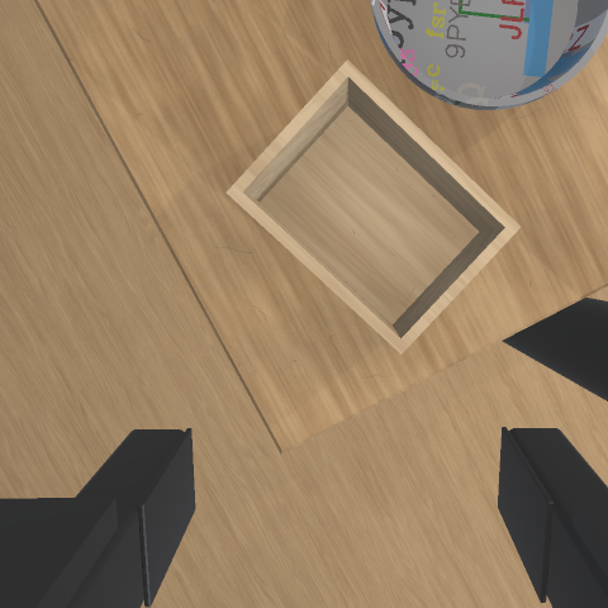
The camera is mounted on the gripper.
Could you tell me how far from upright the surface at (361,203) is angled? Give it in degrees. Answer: 90
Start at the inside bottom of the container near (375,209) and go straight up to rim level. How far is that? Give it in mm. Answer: 52
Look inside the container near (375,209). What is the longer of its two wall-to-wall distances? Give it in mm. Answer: 91
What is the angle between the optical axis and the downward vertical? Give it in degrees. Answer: 6
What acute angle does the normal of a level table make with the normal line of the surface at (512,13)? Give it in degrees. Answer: 0
